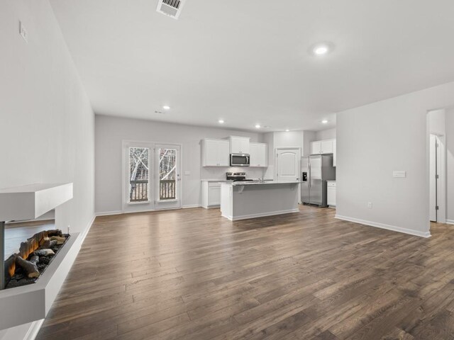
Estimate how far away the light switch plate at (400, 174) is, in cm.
421.5
